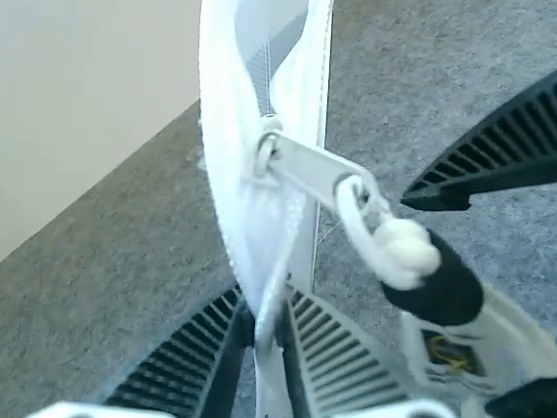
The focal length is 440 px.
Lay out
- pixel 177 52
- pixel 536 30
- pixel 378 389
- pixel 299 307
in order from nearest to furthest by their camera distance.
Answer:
1. pixel 378 389
2. pixel 299 307
3. pixel 536 30
4. pixel 177 52

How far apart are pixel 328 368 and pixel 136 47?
1.587 feet

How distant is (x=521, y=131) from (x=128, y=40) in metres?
0.464

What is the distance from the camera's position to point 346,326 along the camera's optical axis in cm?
9.4

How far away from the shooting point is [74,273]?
42.6 centimetres

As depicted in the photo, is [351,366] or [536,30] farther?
[536,30]

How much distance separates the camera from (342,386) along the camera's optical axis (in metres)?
0.079

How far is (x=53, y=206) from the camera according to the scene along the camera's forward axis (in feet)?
1.704

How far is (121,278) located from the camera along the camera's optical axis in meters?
0.395

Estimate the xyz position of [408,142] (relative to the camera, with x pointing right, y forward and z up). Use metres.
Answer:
(0.104, 0.356, 0.053)

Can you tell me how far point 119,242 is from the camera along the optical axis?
42.6 centimetres

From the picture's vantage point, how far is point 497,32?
0.392 m

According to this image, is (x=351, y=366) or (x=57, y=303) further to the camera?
(x=57, y=303)

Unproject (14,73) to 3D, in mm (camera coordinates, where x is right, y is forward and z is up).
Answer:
(-258, 432, 132)

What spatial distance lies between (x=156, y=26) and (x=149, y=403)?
482 millimetres

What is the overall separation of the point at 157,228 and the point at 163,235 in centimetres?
1.4

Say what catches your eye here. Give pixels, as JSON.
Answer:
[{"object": "black sleeve", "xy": [445, 282]}, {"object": "slider", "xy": [266, 146]}]

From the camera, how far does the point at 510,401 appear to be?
0.305 ft
